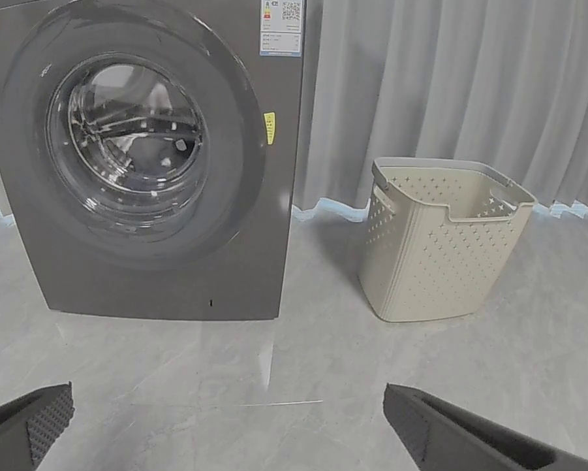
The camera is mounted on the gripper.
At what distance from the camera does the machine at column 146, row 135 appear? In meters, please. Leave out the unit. 0.578
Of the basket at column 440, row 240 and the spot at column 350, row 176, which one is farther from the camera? spot at column 350, row 176
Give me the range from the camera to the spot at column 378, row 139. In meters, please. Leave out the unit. 1.196
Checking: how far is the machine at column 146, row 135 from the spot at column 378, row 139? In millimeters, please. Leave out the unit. 864
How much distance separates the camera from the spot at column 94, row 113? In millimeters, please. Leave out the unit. 525
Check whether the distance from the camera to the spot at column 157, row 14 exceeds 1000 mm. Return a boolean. False
